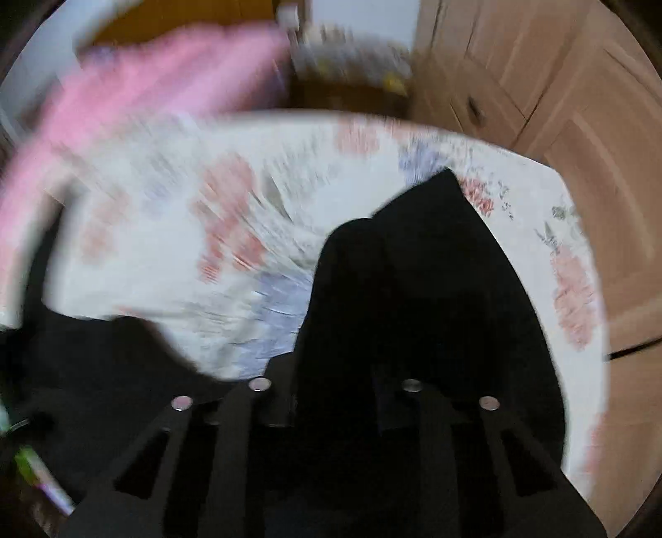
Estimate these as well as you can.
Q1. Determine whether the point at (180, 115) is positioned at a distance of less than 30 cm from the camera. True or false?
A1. False

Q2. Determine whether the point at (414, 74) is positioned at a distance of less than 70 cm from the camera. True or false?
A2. False

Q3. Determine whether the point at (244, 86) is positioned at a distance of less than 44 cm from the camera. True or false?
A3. False

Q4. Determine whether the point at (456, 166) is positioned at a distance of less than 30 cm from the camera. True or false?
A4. True

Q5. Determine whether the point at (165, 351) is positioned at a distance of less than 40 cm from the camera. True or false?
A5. True

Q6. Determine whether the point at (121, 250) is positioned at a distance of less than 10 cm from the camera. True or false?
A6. False

